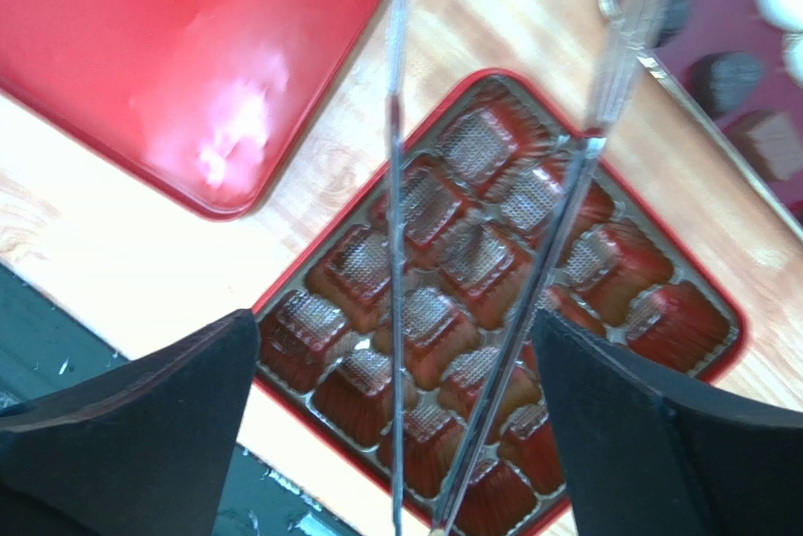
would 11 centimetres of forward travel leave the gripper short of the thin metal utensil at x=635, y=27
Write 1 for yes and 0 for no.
1
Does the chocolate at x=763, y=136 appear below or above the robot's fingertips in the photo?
above
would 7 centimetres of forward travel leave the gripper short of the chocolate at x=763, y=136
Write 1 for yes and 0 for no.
1
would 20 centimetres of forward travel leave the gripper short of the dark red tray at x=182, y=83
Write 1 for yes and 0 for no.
0
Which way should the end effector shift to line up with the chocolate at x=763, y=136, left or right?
right
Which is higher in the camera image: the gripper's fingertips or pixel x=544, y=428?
the gripper's fingertips
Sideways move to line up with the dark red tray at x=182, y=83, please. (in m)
left: 0.112 metres
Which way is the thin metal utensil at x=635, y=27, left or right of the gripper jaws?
right
